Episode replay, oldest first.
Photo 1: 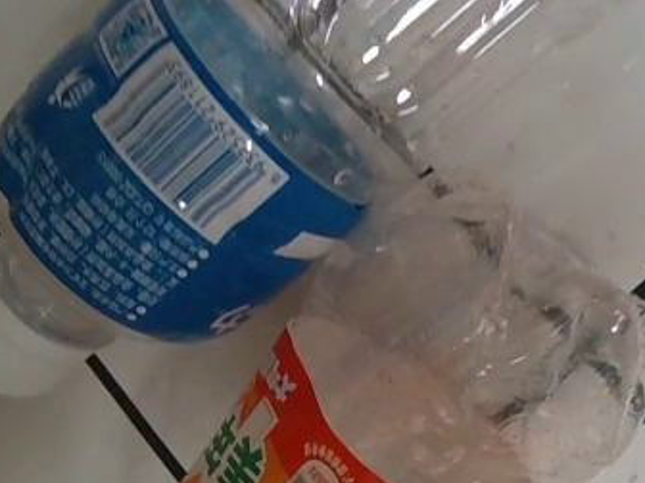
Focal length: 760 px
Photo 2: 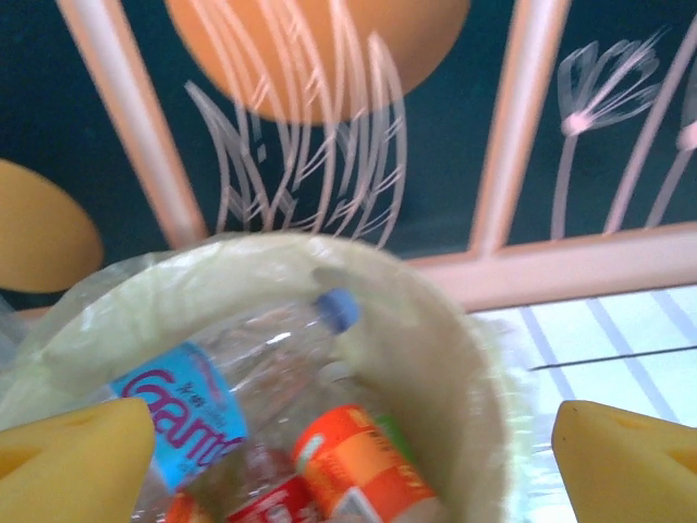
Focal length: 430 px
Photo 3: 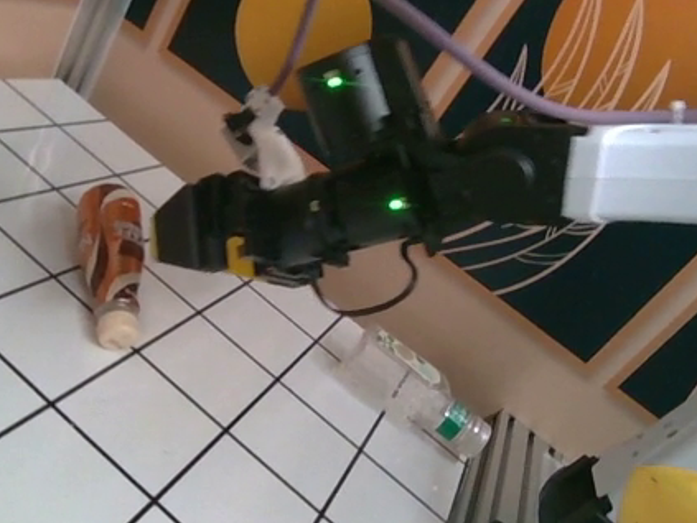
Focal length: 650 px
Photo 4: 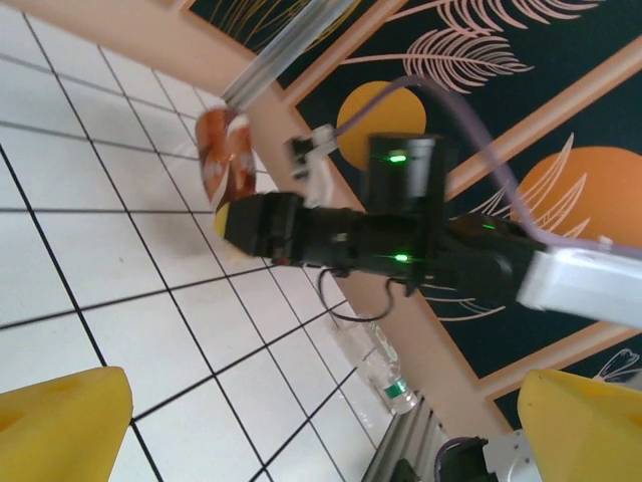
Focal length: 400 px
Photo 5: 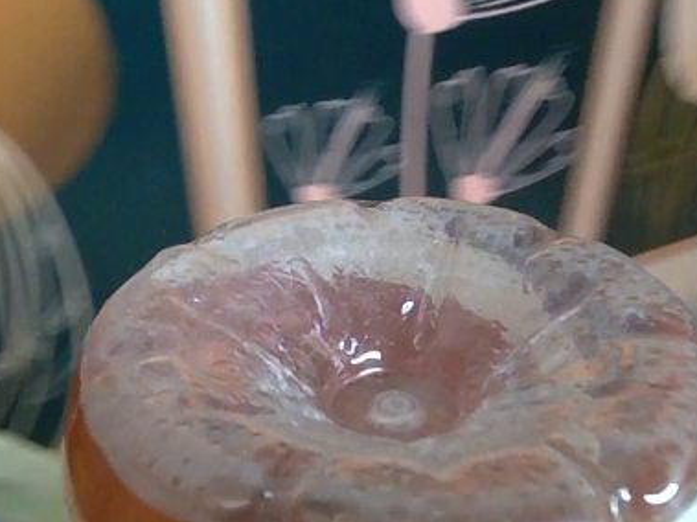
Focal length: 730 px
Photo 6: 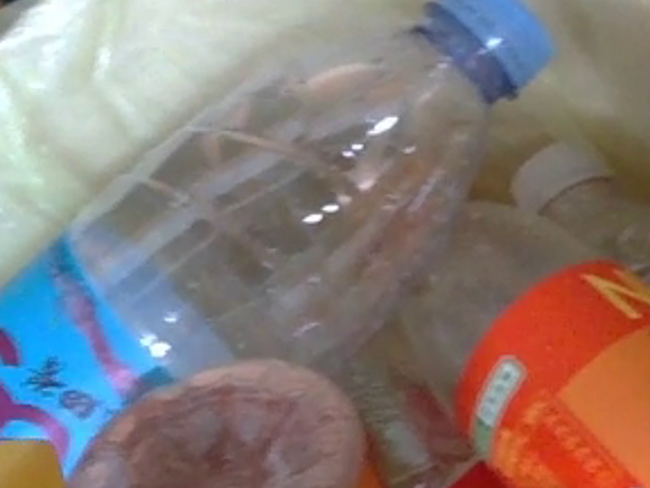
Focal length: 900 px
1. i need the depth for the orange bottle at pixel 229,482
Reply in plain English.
The depth of the orange bottle at pixel 229,482 is 6.4 inches.
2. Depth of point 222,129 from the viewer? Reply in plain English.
Measured from the camera, point 222,129 is 8.6 inches away.
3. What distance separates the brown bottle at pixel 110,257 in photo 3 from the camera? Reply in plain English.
Measured from the camera, the brown bottle at pixel 110,257 in photo 3 is 21.0 inches away.
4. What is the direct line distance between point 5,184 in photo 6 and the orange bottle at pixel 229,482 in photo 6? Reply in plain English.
The distance separating point 5,184 in photo 6 and the orange bottle at pixel 229,482 in photo 6 is roughly 5.5 inches.
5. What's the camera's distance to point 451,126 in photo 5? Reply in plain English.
The range from the camera to point 451,126 in photo 5 is 22.5 inches.
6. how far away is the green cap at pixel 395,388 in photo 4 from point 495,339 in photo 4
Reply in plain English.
The 3D distance between point 495,339 in photo 4 and the green cap at pixel 395,388 in photo 4 comes to 9.0 inches.
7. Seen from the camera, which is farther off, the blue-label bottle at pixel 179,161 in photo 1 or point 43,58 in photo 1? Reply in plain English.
Of the blue-label bottle at pixel 179,161 in photo 1 and point 43,58 in photo 1, the one farther from the camera is point 43,58 in photo 1.
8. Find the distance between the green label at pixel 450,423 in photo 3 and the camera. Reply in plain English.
The green label at pixel 450,423 in photo 3 is at a depth of 26.1 inches.
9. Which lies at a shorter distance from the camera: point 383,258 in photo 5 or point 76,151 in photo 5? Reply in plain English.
Comparing how far point 383,258 in photo 5 and point 76,151 in photo 5 are from the camera, the nearer is point 383,258 in photo 5.
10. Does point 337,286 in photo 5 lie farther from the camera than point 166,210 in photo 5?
no
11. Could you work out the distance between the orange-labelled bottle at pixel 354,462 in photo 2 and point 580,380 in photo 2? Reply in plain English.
A straight line from the orange-labelled bottle at pixel 354,462 in photo 2 to point 580,380 in photo 2 would be 15.7 inches long.
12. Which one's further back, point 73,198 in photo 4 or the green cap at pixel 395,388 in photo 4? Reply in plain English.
Given point 73,198 in photo 4 and the green cap at pixel 395,388 in photo 4, the farther one from the lens is the green cap at pixel 395,388 in photo 4.
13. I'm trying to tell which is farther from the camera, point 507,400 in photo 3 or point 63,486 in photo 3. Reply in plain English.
For point 507,400 in photo 3 versus point 63,486 in photo 3, the deeper object is point 507,400 in photo 3.
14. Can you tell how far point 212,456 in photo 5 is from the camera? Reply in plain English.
The range from the camera to point 212,456 in photo 5 is 2.3 inches.
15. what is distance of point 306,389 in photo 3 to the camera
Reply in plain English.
The distance between the lens and point 306,389 in photo 3 is 24.7 inches.
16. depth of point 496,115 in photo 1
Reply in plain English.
In camera coordinates, point 496,115 in photo 1 has a depth of 6.7 inches.
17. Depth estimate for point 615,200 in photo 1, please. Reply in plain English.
Point 615,200 in photo 1 sits 6.3 inches from the camera.
